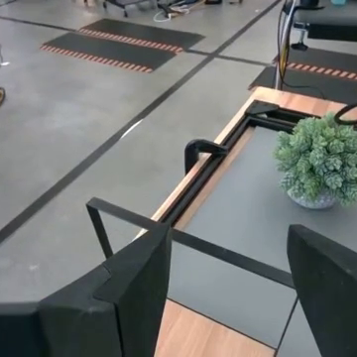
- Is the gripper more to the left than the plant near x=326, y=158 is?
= yes
